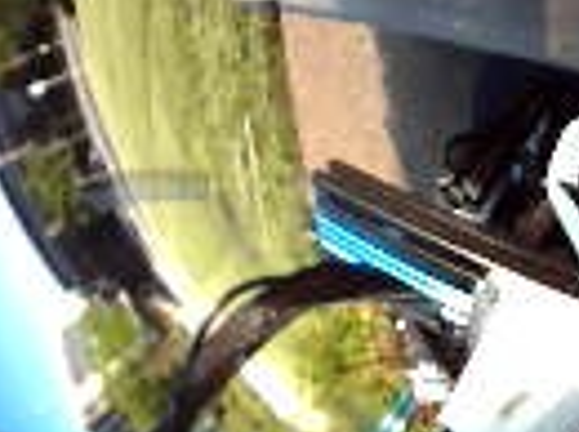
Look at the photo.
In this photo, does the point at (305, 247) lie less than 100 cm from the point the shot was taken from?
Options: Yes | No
No
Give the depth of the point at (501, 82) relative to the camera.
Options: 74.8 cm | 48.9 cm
48.9 cm
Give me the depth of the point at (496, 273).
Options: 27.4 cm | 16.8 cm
27.4 cm
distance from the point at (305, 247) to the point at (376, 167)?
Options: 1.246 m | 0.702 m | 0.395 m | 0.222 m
1.246 m
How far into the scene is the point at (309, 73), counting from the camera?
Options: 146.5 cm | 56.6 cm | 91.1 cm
146.5 cm
